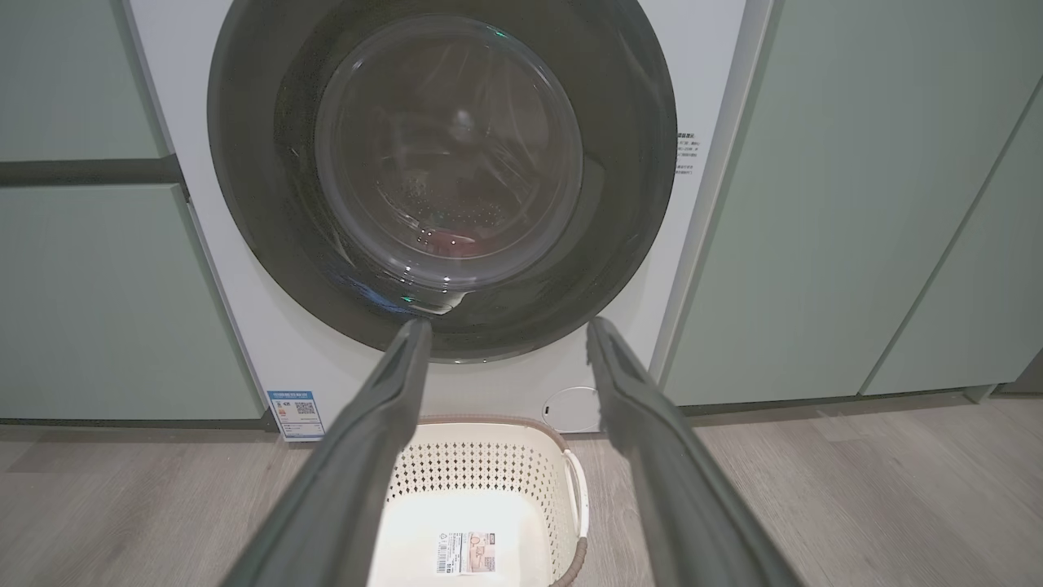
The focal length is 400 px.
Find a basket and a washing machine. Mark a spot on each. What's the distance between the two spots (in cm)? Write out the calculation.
Basket: pixel (486, 487), depth ≈ 61.6 cm
Washing machine: pixel (440, 149), depth ≈ 46.2 cm
Gap in the image plane ≈ 47.5 cm
Depth gap = 61.6 - 46.2 = 15.4 cm
Straight-line distance = √(gap in the image plane² + depth gap²) = √(47.5² + 15.4²) = 49.9 cm
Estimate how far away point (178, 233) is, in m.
0.467
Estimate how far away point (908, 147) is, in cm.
48.6
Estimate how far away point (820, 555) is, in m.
0.561
